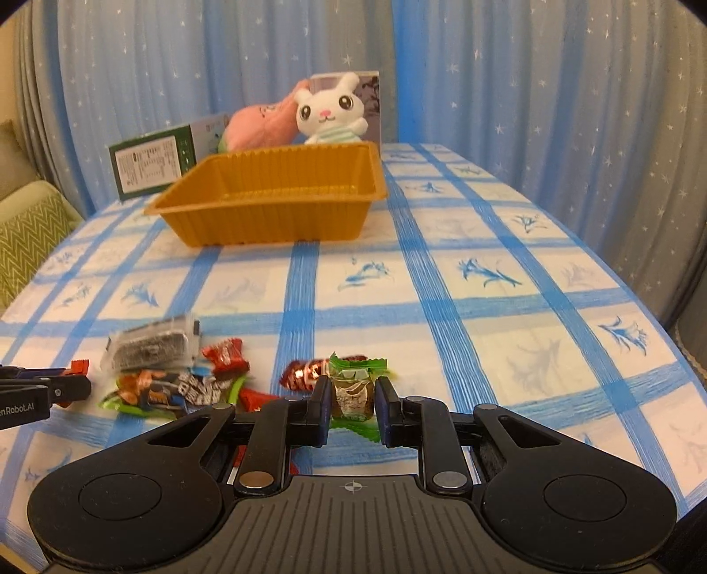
[request] Is the point at (544, 259) or the point at (227, 503) the nearer one?
[reply] The point at (227, 503).
[request] what depth is the point at (609, 435) at
Use inches.
[reply] Approximately 6.2 in.
[request] How far off is the point at (544, 259) from the point at (609, 435)? Use inches.
[reply] Approximately 8.7 in.
[request] Need depth of the point at (390, 97) from the camera. Use inches.
[reply] Approximately 28.0 in.
[request] Which is closer: the point at (382, 39), the point at (247, 349)?
[reply] The point at (247, 349).
